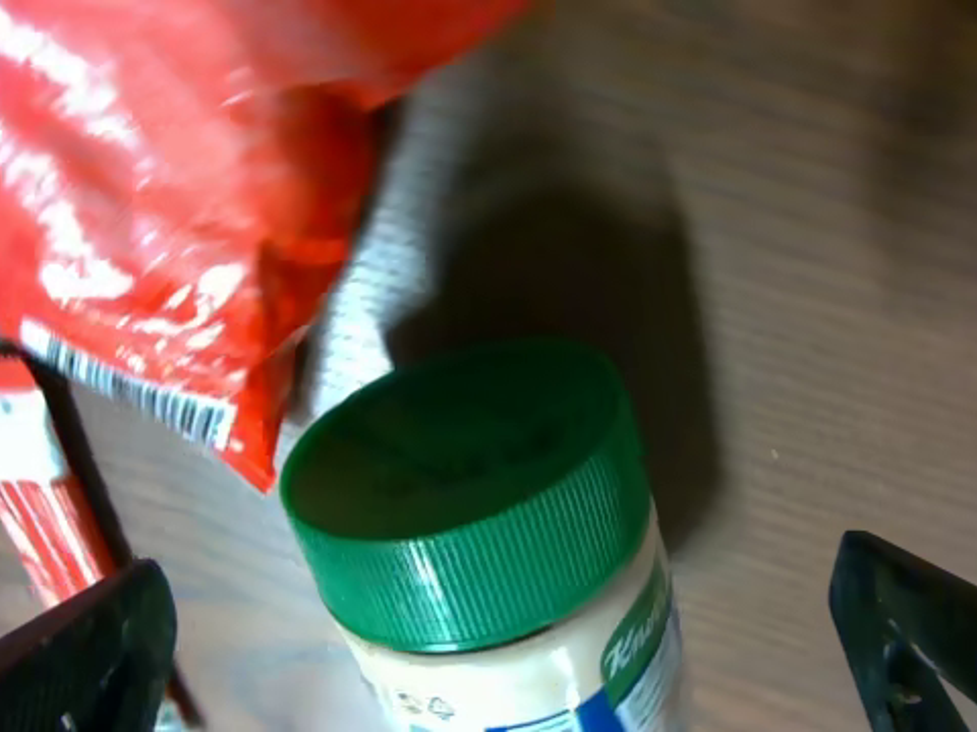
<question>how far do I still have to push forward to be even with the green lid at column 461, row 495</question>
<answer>1.4 cm</answer>
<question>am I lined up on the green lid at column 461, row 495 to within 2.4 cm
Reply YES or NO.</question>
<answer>YES</answer>
